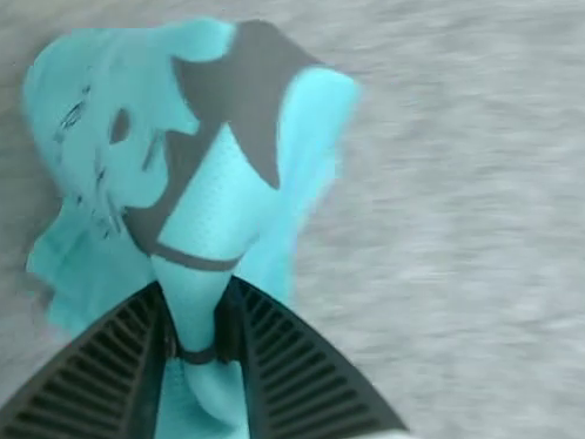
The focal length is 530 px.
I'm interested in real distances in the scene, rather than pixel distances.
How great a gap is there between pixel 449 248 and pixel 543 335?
0.187 ft

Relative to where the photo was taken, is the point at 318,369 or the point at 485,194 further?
the point at 485,194

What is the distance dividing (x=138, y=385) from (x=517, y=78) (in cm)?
23.6

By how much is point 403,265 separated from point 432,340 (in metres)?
0.037

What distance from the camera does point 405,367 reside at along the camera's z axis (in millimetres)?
262

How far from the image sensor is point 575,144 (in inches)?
10.25

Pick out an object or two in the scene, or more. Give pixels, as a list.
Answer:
- teal cloth shirt (177,150)

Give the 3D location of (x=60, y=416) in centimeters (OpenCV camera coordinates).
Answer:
(-3.7, 3.1, 8.4)

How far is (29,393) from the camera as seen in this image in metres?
0.086

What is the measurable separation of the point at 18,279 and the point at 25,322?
0.022 metres

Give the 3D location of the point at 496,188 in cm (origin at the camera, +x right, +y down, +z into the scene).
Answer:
(9.6, -1.5, 26.1)

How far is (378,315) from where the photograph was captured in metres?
0.262

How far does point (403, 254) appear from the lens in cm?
26.2

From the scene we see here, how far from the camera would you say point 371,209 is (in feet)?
0.863

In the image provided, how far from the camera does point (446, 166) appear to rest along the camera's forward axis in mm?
262

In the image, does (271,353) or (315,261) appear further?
(315,261)

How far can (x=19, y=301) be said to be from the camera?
0.270m

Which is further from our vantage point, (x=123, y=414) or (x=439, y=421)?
(x=439, y=421)
